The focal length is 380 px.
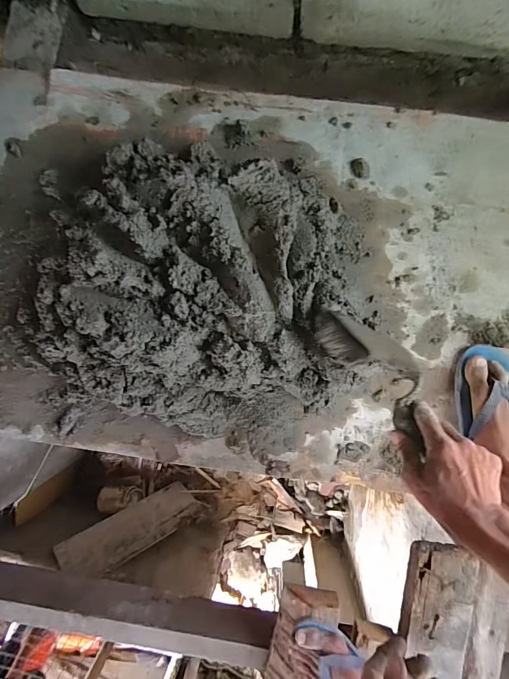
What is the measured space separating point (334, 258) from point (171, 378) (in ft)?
1.03

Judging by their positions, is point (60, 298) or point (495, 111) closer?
point (60, 298)

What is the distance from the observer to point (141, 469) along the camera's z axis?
2628 mm

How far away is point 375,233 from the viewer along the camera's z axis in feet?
1.95

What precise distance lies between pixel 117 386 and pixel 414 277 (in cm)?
49.2

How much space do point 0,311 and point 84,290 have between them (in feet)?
0.63

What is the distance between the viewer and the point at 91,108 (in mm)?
634

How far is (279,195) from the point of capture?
1.754 feet

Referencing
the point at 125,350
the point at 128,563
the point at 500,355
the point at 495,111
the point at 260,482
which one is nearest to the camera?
the point at 125,350

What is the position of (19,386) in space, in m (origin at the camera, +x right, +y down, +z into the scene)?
(-0.395, 0.079, 0.634)

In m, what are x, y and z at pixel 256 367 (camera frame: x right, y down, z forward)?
(0.002, 0.038, 0.518)

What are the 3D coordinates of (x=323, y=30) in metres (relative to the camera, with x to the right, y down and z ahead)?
(0.121, -0.541, 0.659)

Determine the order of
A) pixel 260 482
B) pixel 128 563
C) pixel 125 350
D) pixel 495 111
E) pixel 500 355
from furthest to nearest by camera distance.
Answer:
pixel 260 482, pixel 128 563, pixel 495 111, pixel 500 355, pixel 125 350

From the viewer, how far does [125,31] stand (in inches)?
29.09

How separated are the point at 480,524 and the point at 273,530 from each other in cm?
254.3

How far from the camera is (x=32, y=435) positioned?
639mm

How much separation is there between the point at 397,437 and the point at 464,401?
0.21m

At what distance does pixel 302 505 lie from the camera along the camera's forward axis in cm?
251.0

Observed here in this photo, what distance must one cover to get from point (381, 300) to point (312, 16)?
49.7cm

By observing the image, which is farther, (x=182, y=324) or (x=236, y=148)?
(x=236, y=148)

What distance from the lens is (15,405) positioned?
2.102 feet

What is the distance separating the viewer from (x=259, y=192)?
54.5cm

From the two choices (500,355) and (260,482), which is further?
(260,482)
